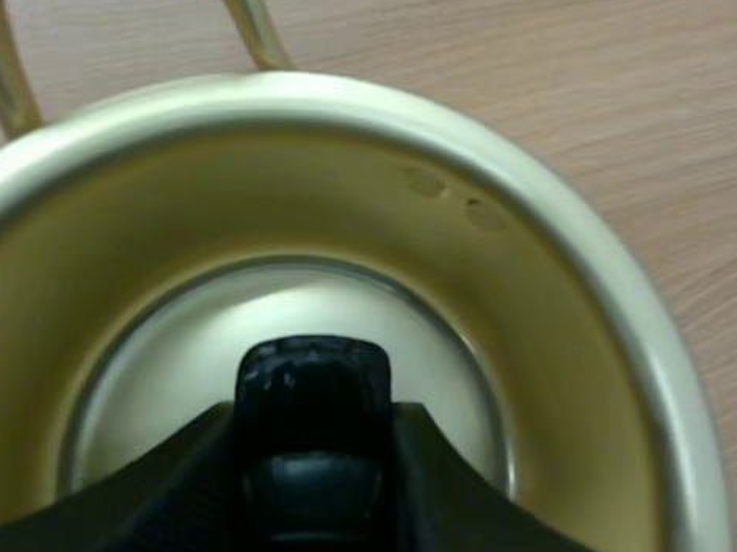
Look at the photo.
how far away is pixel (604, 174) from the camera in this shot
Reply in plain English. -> It's about 19.9 cm away.
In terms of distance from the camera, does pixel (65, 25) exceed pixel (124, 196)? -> Yes.
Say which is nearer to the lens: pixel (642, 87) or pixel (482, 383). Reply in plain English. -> It's pixel (482, 383).
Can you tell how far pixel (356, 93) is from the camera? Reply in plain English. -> Roughly 12.4 cm.
